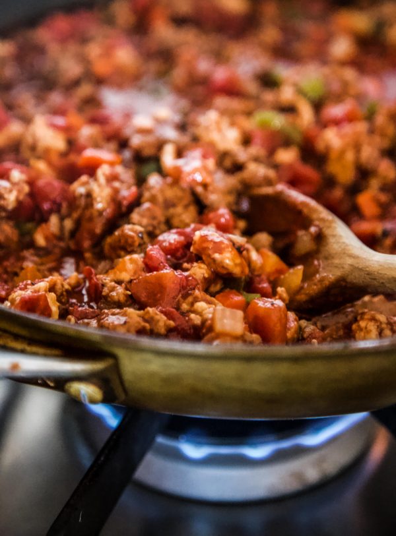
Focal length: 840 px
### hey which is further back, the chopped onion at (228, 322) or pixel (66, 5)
Pixel (66, 5).

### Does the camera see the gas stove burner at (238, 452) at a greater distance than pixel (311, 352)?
Yep.

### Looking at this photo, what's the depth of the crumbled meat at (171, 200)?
0.328 meters.

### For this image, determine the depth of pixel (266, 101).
0.411 meters.

